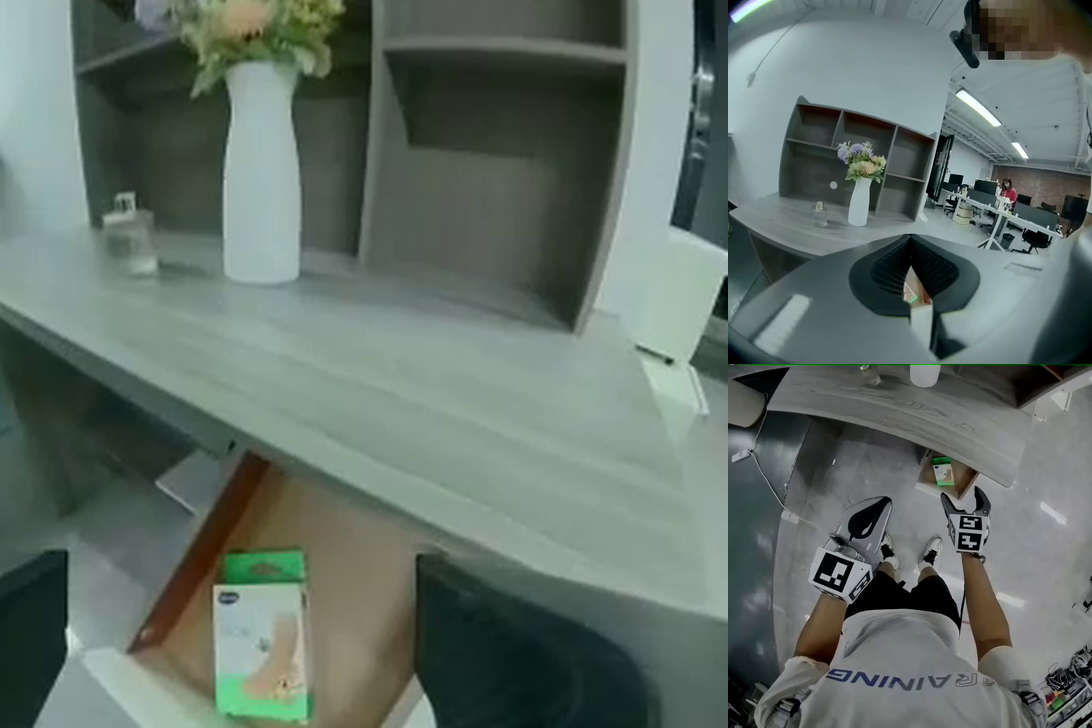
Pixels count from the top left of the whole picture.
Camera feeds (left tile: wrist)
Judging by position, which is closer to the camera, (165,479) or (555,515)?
(555,515)

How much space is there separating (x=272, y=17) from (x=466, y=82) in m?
0.266

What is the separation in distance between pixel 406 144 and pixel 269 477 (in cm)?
45.1

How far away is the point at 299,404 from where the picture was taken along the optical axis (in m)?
0.246

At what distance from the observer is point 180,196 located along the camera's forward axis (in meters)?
0.679

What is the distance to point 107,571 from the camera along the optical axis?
2.393ft

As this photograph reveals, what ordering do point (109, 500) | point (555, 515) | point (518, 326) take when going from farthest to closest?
1. point (109, 500)
2. point (518, 326)
3. point (555, 515)

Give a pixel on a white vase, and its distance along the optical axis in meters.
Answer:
[261, 180], 0.382 meters

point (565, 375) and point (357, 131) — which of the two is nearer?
point (565, 375)

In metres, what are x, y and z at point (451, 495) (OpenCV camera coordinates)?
(0.046, 0.066, 0.203)

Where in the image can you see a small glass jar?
(129, 234)

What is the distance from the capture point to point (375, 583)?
28.2 centimetres

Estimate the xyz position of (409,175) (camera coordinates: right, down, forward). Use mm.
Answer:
(71, -254, 526)

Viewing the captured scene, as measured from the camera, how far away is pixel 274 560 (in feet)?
0.948

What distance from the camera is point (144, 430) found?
78.7cm

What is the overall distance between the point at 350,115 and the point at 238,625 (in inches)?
24.71

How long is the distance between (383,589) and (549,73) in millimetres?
519

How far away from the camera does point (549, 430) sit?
0.878 ft

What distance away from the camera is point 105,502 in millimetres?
875
